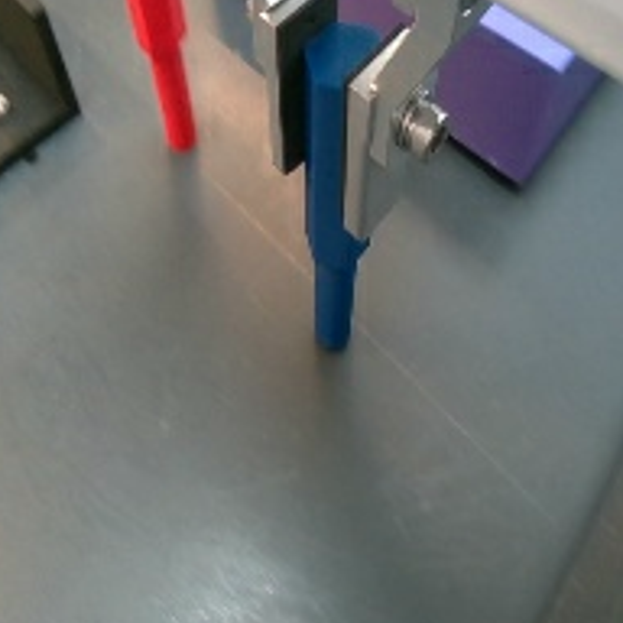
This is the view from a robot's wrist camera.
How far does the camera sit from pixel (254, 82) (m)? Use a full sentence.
The z-distance from the camera to pixel (254, 82) is 0.278m.

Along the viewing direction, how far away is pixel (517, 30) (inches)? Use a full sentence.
In camera coordinates, pixel (517, 30) has a depth of 8.1in.

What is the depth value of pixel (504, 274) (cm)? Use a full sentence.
Pixel (504, 274) lies at roughly 22.2cm from the camera.

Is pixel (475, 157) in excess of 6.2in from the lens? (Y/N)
Y.

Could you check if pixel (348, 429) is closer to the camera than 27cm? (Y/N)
Y.

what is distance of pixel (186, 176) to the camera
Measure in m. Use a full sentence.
In this image, the depth of pixel (186, 176) is roughly 0.248m.

